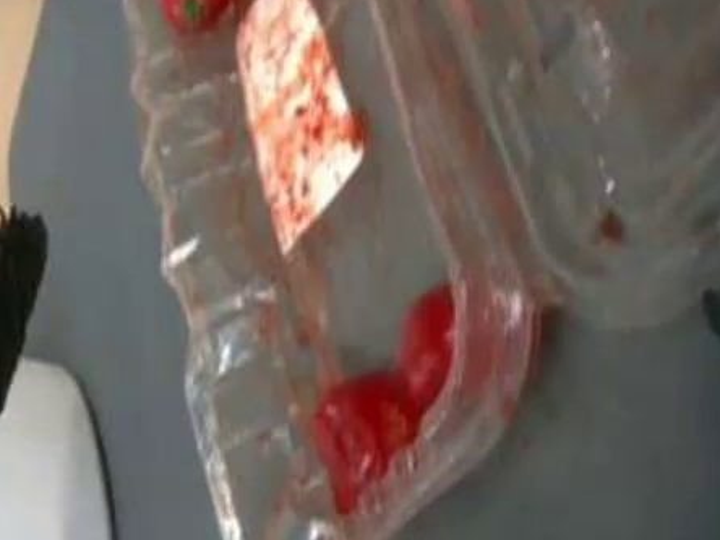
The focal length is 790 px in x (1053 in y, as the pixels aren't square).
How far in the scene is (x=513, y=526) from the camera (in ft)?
0.566

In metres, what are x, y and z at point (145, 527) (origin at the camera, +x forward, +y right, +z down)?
(0.328, -0.090, 0.080)

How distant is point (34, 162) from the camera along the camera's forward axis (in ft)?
1.609

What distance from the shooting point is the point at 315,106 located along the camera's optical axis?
205 mm

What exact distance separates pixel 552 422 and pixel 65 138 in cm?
34.9

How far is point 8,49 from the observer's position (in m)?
0.569

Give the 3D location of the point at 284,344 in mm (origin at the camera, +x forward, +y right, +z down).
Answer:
(205, -20, 14)

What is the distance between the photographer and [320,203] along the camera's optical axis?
20.3 cm

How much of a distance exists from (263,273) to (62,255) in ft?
0.849

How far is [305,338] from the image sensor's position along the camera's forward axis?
0.673 feet

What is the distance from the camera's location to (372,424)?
6.75 inches

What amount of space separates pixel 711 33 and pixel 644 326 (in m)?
0.040

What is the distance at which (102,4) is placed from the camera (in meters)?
0.391

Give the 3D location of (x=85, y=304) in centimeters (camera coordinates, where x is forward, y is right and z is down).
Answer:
(39.8, -14.0, 1.3)

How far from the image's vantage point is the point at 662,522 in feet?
0.476
